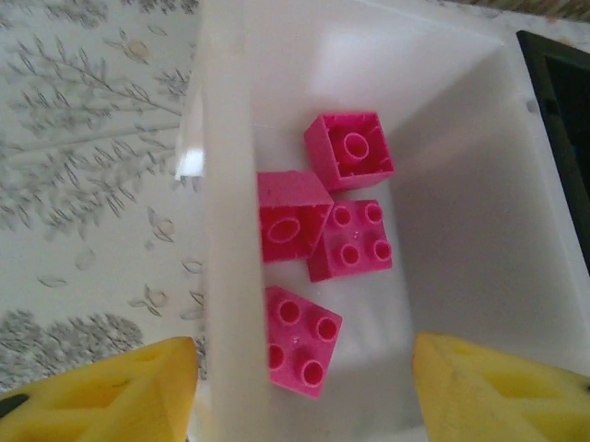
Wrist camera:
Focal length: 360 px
line length the surface at <427, 238> to the white plastic tray at pixel <222, 277>:
12.4 centimetres
the white plastic tray at pixel <222, 277> z distance from camera:
7.2 centimetres
Euclidean distance the surface at <46, 352> to the surface at <335, 306>:
11.0 centimetres
the surface at <335, 306> depth from viewpoint:
16.2 centimetres
the surface at <307, 143> distance to camera:
17.3 centimetres
closest between the surface at <391, 204> and the surface at <46, 352>:
the surface at <46, 352>
sensor-to-surface at <388, 110> distance:
16.7 centimetres
